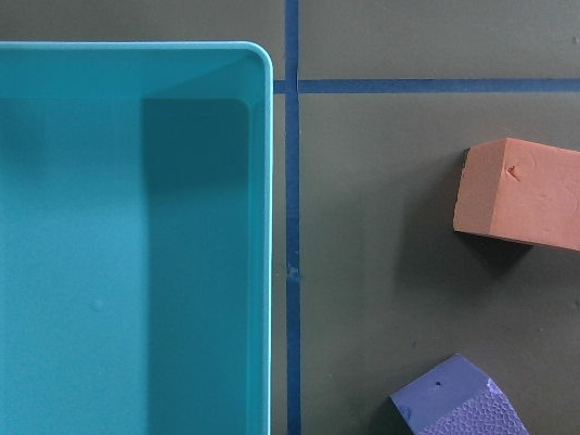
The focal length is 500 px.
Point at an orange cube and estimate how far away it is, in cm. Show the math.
Pixel: (525, 191)
Endpoints: (519, 241), (537, 144)
Size in the image = sqrt((537 - 519)^2 + (241 - 144)^2) = 99 px
True size ≈ 6.1 cm
Distance = focal length * true size / size in the image = 500 * 6.1 / 99 = 30.8 cm
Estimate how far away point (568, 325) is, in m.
0.369
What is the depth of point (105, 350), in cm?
36.6
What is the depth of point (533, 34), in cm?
36.6
